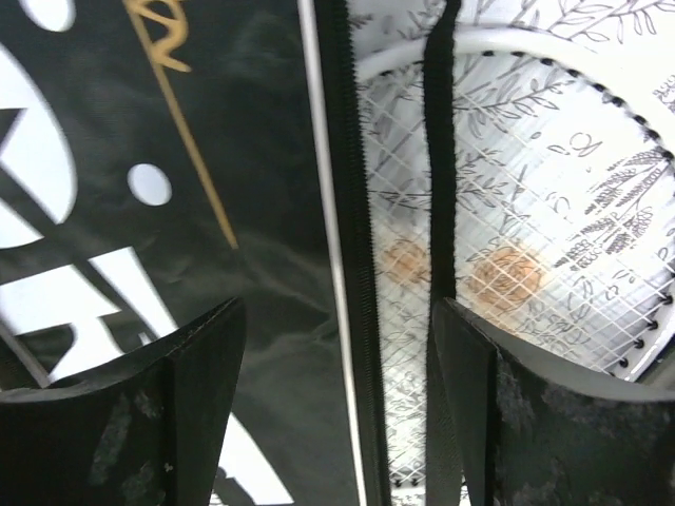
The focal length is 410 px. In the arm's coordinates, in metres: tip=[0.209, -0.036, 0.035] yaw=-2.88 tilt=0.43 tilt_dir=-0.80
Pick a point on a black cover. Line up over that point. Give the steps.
Black cover: pixel (107, 271)
Going straight down, the gripper lands at: (346, 287)
Error right in the image ≈ -0.108 m
Error up in the image ≈ -0.003 m
Image right, in the arm's axes = (cos(yaw), sin(yaw)) = (cos(-2.88), sin(-2.88)) = (-0.966, -0.259)
Image up, in the arm's axes = (-sin(yaw), cos(yaw)) = (0.259, -0.966)
Move = error right × image right + error up × image up = -0.108 × (-0.966, -0.259) + (-0.003) × (0.259, -0.966) = (0.104, 0.031) m
Goal = tip + move = (0.209, -0.036) + (0.104, 0.031) = (0.313, -0.005) m
Length of the move = √(0.104² + 0.031²) = 0.109 m
Lined up before moving (within 0.02 m)? 0.109 ≥ 0.02, so no
